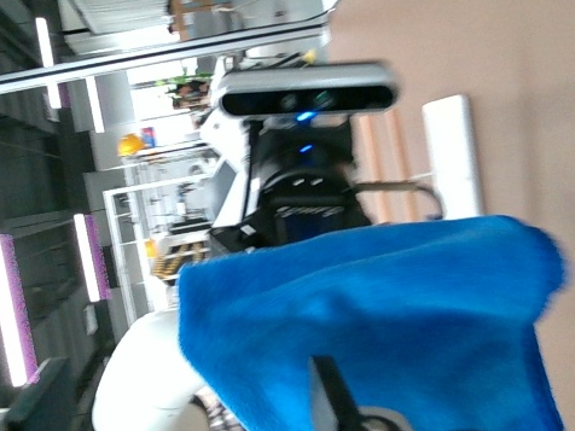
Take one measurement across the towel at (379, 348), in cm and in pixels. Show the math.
Actual span ≈ 12.6 cm
Edge pixels: (186, 358), (536, 340)
Apparent span = √((536 − 186)² + (358 − 340)²) = 350 px
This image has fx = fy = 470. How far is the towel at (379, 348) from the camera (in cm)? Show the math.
Distance = focal length × actual span / apparent span = 470 × 12.6 / 350 = 16.9 cm
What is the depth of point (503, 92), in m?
0.634
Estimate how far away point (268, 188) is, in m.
0.267
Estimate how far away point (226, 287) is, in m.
0.181
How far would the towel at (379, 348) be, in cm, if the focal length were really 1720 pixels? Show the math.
Distance = focal length × actual span / apparent span = 1720 × 12.6 / 350 = 61.9 cm
